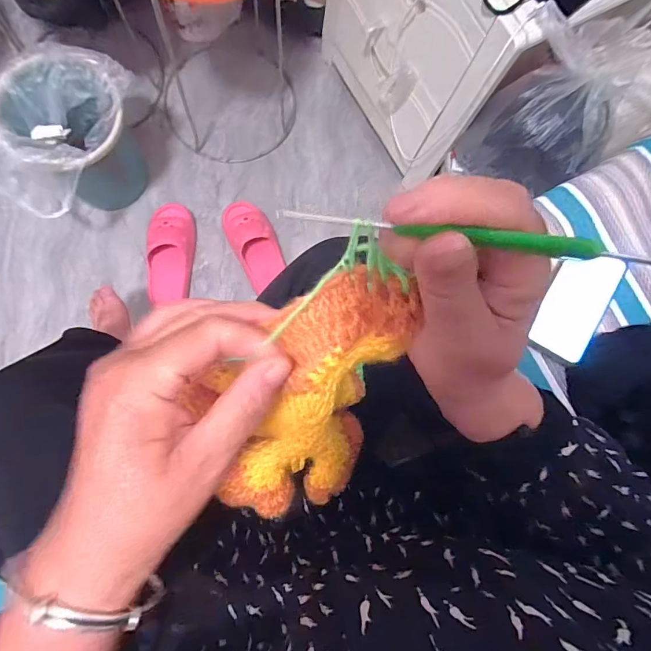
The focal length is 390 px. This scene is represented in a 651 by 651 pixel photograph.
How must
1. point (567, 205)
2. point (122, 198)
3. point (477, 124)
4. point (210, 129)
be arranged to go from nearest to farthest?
point (567, 205), point (477, 124), point (122, 198), point (210, 129)

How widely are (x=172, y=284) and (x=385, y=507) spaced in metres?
0.79

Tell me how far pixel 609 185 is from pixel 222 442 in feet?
2.12

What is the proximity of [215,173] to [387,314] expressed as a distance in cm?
107.2

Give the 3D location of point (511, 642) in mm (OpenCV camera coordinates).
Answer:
(75, 128, 157)

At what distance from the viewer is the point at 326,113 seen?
1.17m

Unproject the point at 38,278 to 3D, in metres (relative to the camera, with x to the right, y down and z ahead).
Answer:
(-0.737, -0.119, 0.989)

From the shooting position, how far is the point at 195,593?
304mm

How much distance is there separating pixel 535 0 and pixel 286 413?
0.83 m

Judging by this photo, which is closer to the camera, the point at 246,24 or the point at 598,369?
the point at 598,369

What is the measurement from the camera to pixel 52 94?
2.693 feet

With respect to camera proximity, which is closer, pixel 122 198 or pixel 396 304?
pixel 396 304

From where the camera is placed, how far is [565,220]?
1.803 feet

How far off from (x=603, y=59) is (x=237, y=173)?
32.70 inches

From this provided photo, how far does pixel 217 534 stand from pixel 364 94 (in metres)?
1.18

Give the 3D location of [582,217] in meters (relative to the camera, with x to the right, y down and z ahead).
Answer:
(0.344, -0.143, 0.547)

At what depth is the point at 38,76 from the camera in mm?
840

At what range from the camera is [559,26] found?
677 mm

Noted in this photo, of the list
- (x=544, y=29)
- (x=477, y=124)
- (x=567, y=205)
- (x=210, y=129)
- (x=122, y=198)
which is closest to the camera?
(x=567, y=205)

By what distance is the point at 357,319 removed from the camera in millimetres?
175

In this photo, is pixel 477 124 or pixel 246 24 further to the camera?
pixel 246 24

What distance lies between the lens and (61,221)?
3.310ft

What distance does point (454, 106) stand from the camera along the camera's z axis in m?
0.84
